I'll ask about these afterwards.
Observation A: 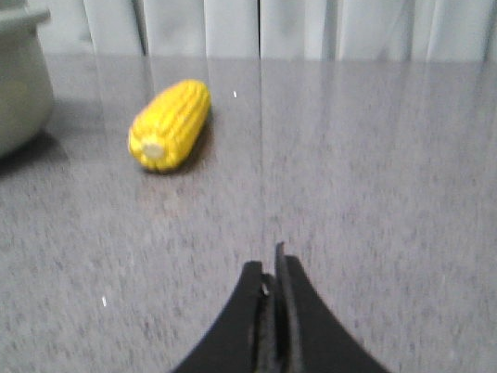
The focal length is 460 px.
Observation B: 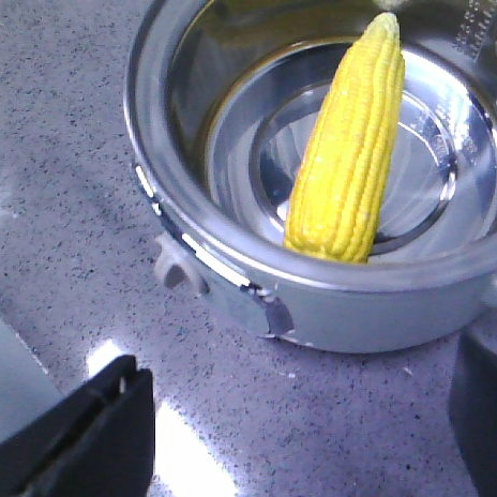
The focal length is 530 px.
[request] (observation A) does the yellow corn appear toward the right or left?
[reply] left
